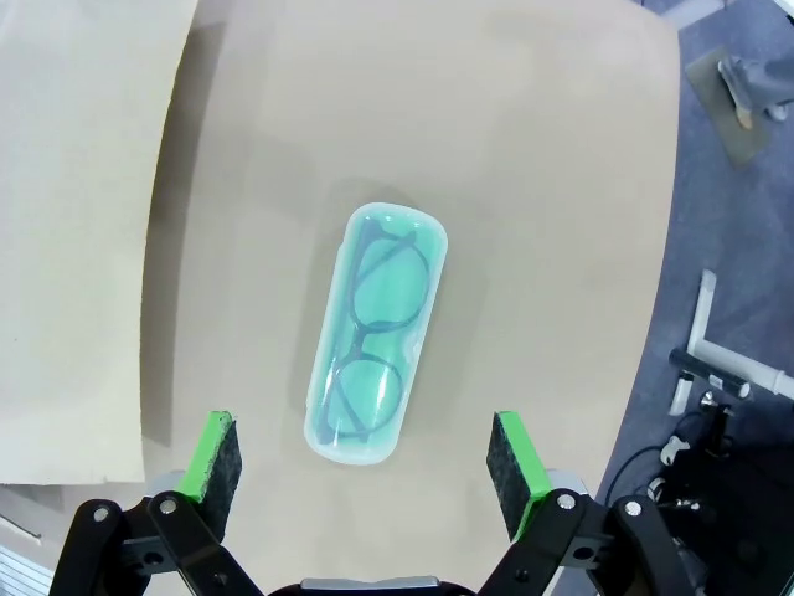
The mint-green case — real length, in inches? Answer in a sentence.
My estimate is 6.4 in.
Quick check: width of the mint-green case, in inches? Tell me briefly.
roughly 2.4 in
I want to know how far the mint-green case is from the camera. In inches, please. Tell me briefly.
Estimated at 10.4 in.
